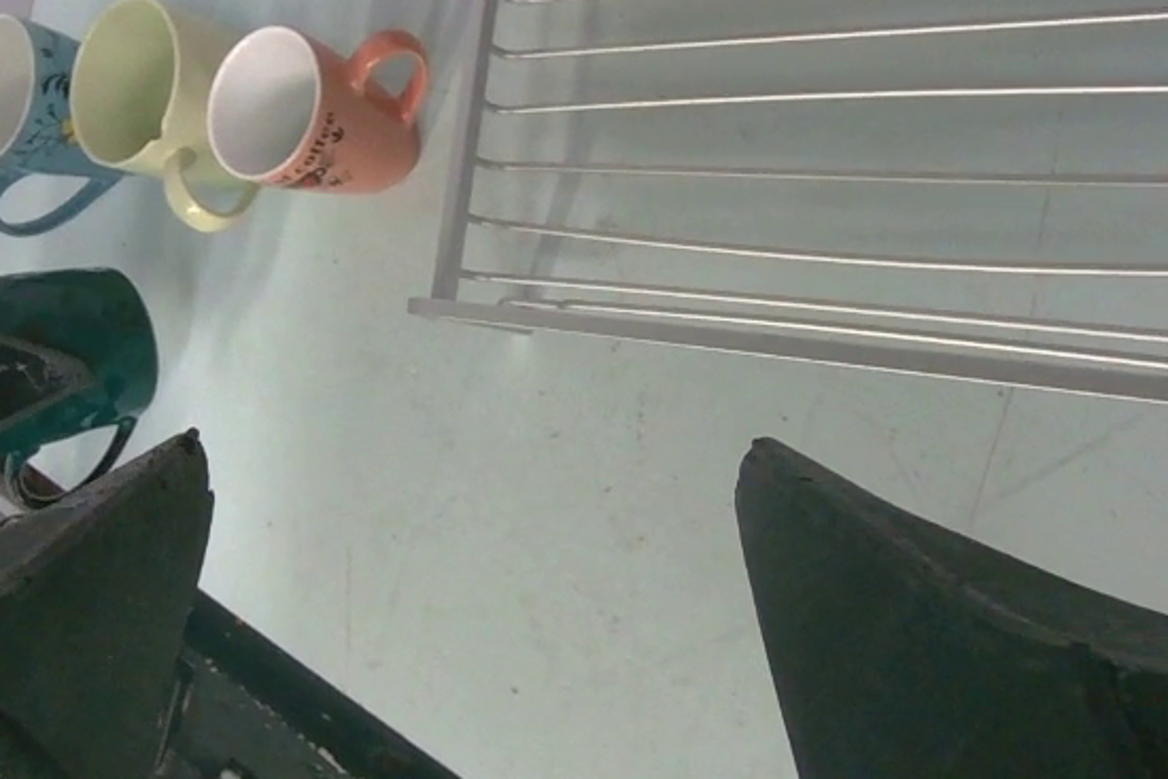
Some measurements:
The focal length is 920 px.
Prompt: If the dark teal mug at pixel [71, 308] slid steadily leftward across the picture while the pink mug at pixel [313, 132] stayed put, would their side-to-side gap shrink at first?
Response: No.

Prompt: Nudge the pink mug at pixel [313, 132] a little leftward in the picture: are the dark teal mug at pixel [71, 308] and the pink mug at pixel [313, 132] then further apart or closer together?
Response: Closer together.

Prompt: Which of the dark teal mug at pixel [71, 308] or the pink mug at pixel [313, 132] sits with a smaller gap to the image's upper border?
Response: The pink mug.

